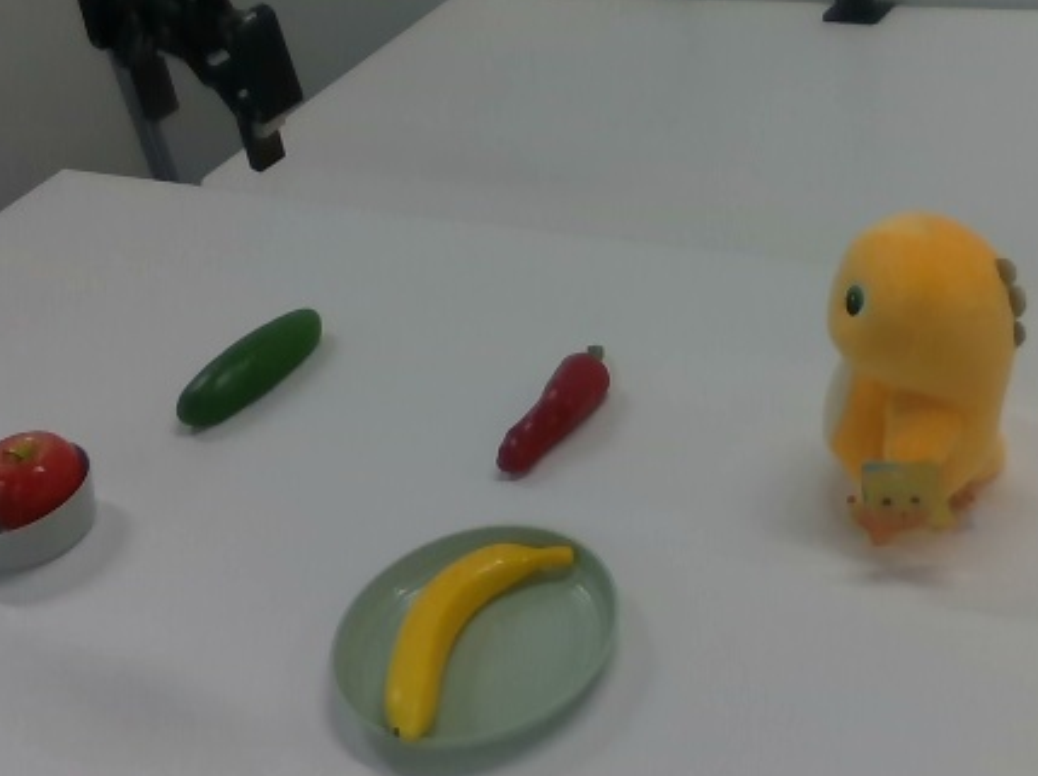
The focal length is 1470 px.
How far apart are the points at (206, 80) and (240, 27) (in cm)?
4.9
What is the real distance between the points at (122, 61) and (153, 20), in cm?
5.8
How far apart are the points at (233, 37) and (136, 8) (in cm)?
7.6
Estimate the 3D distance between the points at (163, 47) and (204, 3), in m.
0.058
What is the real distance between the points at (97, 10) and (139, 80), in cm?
4.6
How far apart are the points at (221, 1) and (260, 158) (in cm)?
9.4
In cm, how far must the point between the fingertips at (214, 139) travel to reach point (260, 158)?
5.1
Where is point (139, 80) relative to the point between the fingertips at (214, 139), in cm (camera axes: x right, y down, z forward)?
-4.3, -3.4, -0.7
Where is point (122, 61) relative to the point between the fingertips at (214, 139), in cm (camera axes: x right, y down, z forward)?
-5.0, -4.4, -1.5
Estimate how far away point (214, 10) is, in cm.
79.4
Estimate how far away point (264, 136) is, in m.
0.833
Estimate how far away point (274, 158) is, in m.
0.848
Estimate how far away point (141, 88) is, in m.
0.875
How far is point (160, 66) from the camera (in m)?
0.881
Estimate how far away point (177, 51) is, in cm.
81.0
